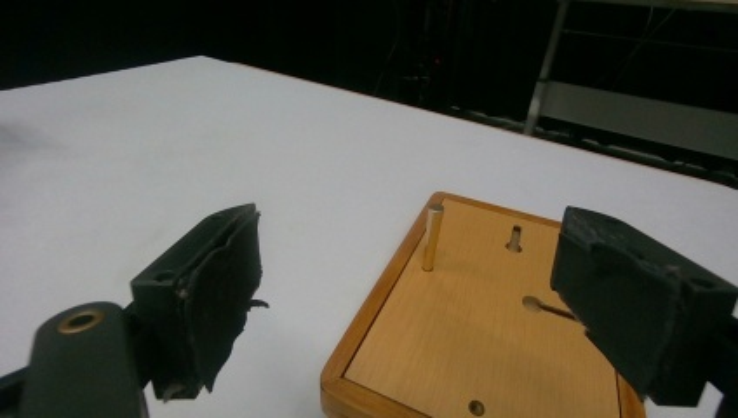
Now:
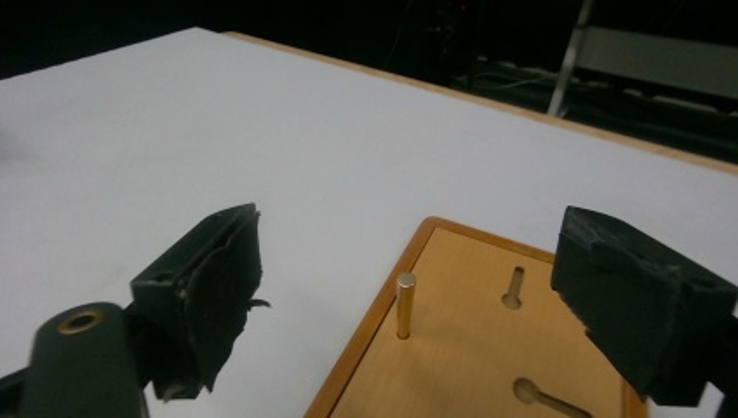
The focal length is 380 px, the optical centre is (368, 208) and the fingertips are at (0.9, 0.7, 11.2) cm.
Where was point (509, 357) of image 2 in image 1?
[516, 283]
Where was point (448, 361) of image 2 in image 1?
[467, 286]
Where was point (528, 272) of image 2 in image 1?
[524, 229]
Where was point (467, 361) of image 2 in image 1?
[482, 286]
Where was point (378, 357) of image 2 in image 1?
[408, 284]
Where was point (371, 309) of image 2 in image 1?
[397, 253]
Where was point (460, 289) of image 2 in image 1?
[470, 240]
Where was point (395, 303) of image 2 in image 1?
[417, 247]
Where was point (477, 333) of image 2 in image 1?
[488, 268]
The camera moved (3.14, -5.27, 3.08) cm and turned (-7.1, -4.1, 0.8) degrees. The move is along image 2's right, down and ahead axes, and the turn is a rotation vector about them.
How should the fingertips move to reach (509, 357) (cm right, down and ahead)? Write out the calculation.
In image 1: (516, 283)
Lens distortion: small
Without the rotation = (516, 283) rotated by (7.1, 4.1, -0.8) degrees = (546, 234)
Parallax in y = 234 - 357 = -123 px
Pixels from centre = 234 - 208 = 26 px
Depth = (focal length * move down - pixels from centre * move ahead) / parallax = (380 * (-5.27) - 26 * 3.08) / (-123) = (-2002.6 - 80.08) / (-123) = -2082.68 / (-123) = 16.9 cm
Right of the camera = (x - centre x) * depth / focal length = (509 - 368) * 16.9 / 380 = 6.3 cm
Down from the camera = (y - centre y) * depth / focal length = (357 - 208) * 16.9 / 380 = 6.6 cm
Offset = (right, down, depth) - fingertips = (6.3, 6.6, 16.9) - (0.9, 0.7, 11.2) = (5.4, 5.9, 5.7) cm
Between the fingers? no
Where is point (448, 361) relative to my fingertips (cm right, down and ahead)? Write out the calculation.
In image 1: (467, 286)
Lens distortion: small
Without the rotation = (467, 286) rotated by (7.1, 4.1, -0.8) degrees = (495, 237)
Parallax in y = 237 - 361 = -124 px
Pixels from centre = 237 - 208 = 29 px
Depth = (focal length * move down - pixels from centre * move ahead) / parallax = (380 * (-5.27) - 29 * 3.08) / (-124) = (-2002.6 - 89.32) / (-124) = -2091.92 / (-124) = 16.9 cm
Right of the camera = (x - centre x) * depth / focal length = (448 - 368) * 16.9 / 380 = 3.6 cm
Down from the camera = (y - centre y) * depth / focal length = (361 - 208) * 16.9 / 380 = 6.8 cm
Offset = (right, down, depth) - fingertips = (3.6, 6.8, 16.9) - (0.9, 0.7, 11.2) = (2.7, 6.1, 5.7) cm
Between the fingers? no
